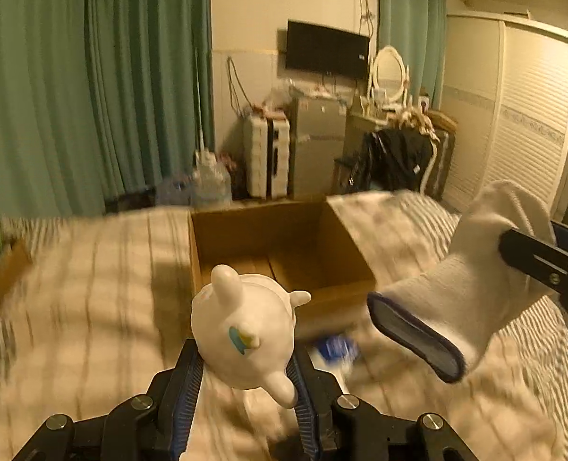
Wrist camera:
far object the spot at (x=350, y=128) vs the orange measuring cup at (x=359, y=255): not found
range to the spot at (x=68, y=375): 21.6cm
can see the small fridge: 1
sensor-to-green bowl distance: can't see any green bowl
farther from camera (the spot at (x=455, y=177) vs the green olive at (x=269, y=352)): not in this picture
